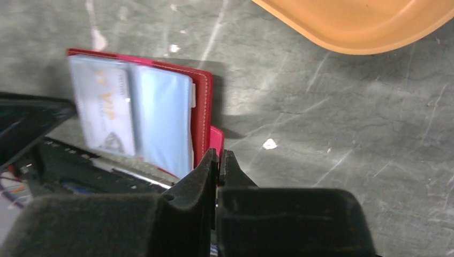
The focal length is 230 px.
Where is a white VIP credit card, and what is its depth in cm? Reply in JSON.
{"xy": [98, 73], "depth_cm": 20.4}
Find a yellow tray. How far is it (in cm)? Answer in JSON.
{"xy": [354, 27], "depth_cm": 13.2}
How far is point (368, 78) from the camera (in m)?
0.142
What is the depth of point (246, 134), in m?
0.188
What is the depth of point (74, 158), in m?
0.291
